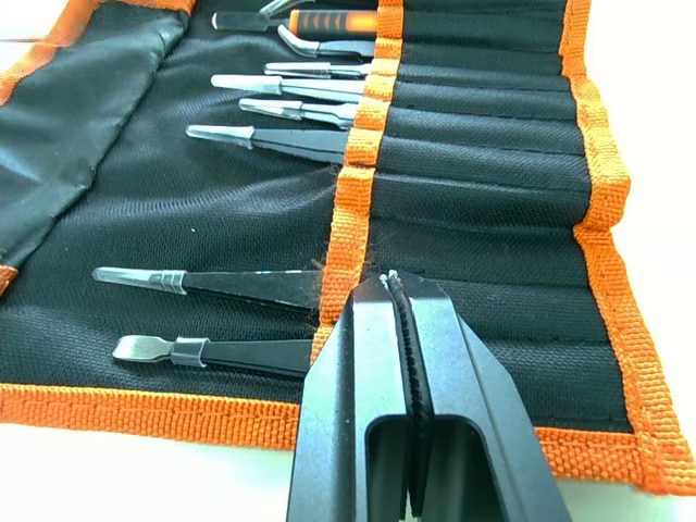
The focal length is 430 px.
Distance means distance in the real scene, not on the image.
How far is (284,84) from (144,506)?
0.418 feet

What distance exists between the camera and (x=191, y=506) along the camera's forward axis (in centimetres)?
8.6

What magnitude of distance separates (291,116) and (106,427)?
0.101 meters

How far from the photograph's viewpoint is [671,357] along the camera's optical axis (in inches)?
3.67

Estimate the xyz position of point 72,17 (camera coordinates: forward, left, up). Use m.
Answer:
(0.162, 0.106, 0.093)

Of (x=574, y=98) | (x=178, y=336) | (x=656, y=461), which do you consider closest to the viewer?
(x=656, y=461)

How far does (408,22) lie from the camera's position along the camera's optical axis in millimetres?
153

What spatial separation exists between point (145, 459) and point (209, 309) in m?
0.036

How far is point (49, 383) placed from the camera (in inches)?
3.87

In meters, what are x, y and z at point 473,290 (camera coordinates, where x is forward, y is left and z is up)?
(0.106, -0.031, -0.008)

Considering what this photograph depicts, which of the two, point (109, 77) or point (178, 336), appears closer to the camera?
point (178, 336)

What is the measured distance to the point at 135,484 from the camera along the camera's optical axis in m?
0.089

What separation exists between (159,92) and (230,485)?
0.132 m

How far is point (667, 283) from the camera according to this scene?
0.102m

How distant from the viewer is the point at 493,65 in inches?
5.74

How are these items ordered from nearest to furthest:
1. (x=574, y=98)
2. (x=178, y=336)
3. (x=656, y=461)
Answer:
1. (x=656, y=461)
2. (x=178, y=336)
3. (x=574, y=98)

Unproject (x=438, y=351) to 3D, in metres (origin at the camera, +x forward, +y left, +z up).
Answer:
(0.067, -0.014, -0.014)

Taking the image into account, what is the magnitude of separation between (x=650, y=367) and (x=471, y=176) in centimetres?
6.1

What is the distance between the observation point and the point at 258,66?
159mm

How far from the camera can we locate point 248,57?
0.529 ft

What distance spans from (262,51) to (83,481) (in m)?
0.147

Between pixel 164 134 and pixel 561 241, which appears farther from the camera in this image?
pixel 164 134

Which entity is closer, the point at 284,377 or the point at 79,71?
the point at 284,377
